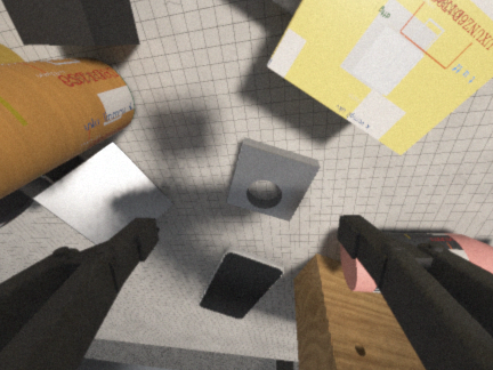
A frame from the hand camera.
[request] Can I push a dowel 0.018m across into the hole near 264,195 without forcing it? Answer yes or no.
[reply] Yes
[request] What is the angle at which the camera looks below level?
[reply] 54 deg
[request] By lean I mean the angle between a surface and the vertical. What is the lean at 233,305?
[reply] 90 deg
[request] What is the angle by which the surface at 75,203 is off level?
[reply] 40 deg
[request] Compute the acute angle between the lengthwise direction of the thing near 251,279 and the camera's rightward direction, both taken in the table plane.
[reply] 69 deg
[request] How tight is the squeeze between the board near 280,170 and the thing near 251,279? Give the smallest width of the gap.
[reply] 0.071m
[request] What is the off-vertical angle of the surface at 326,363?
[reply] 0 deg
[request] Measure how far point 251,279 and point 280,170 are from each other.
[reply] 0.165m
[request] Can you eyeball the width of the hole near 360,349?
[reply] 0.009m
